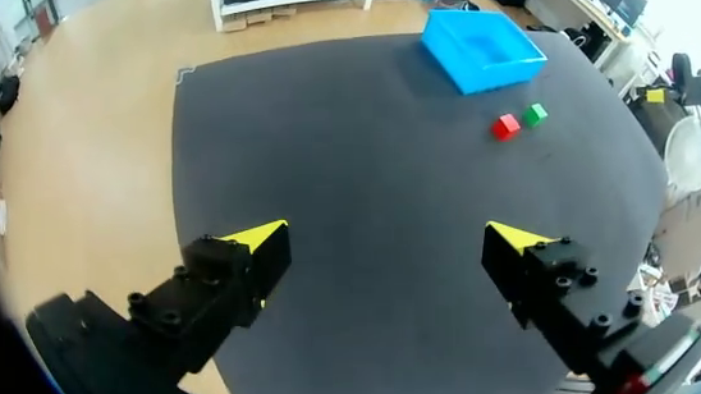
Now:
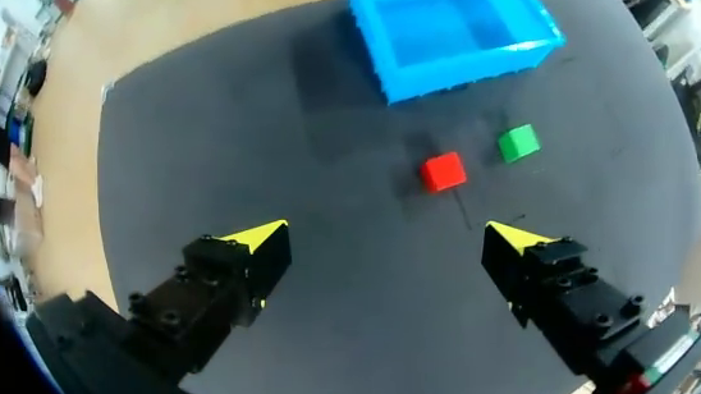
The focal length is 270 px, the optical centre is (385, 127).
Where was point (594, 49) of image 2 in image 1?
[559, 71]
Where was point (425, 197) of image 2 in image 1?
[500, 141]
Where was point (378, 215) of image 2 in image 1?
[481, 151]
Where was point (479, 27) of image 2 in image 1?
[495, 57]
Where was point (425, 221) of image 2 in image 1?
[505, 154]
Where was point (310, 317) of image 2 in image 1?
[462, 225]
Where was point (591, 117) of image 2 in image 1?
[567, 106]
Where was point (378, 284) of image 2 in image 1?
[495, 192]
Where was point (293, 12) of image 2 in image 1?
[381, 38]
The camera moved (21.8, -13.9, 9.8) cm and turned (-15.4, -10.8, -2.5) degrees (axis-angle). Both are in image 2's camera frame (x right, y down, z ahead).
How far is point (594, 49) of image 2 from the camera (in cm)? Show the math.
In image 1: (559, 71)
Lens distortion: too large to triangulate
Depth by eye ≈ 36.1 cm
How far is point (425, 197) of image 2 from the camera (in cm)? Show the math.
In image 1: (500, 141)
Lens distortion: too large to triangulate
Depth by eye ≈ 25.6 cm
